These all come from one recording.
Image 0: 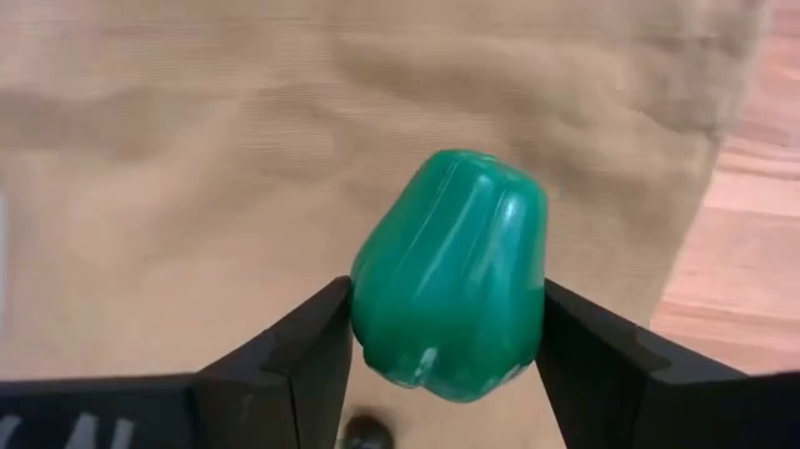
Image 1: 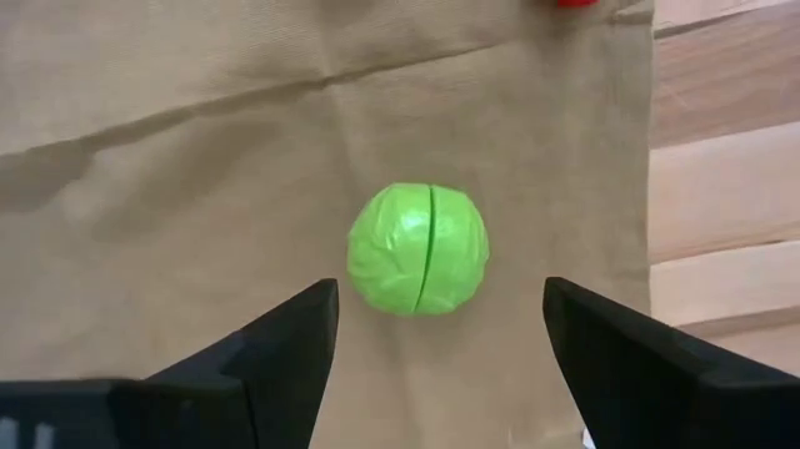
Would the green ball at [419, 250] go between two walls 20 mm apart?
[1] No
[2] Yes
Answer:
[1]
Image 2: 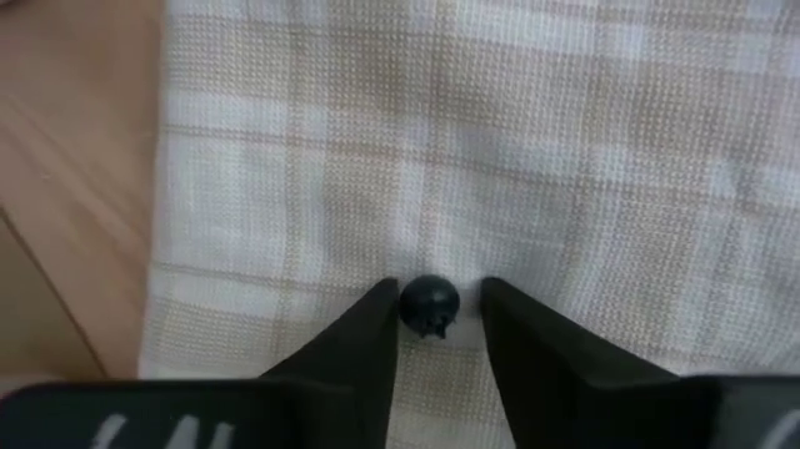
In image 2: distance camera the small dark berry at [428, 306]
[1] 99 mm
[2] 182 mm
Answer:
[1]
